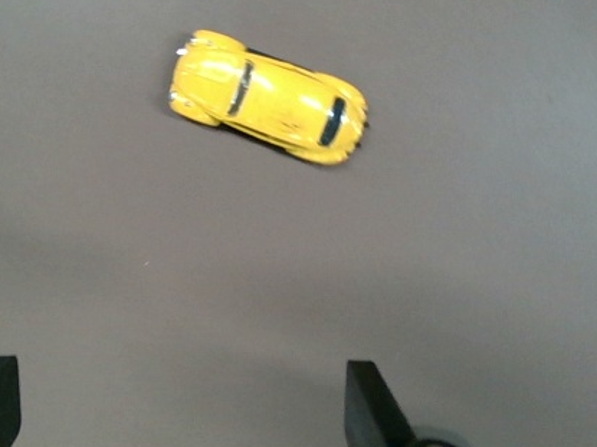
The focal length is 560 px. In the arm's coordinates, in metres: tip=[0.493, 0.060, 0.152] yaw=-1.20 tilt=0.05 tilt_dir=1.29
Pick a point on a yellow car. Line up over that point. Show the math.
Yellow car: at (308, 112)
Where the gripper would land: (213, 247)
Offset right in the image ≈ 0.050 m
Offset up in the image ≈ 0.077 m
Image right, in the arm's axes = (cos(yaw), sin(yaw)) = (cos(-1.20), sin(-1.20)) = (0.362, -0.932)
Image up, in the arm's axes = (-sin(yaw), cos(yaw)) = (0.932, 0.362)
Move = offset right × image right + offset up × image up = 0.050 × (0.362, -0.932) + 0.077 × (0.932, 0.362) = (0.090, -0.019) m
Goal = tip + move = (0.493, 0.060) + (0.090, -0.019) = (0.583, 0.041) m
Distance to move = √(0.090² + (-0.019)²) = 0.092 m
Lined up to begin with (within 0.02 m)? 0.092 ≥ 0.02, so no
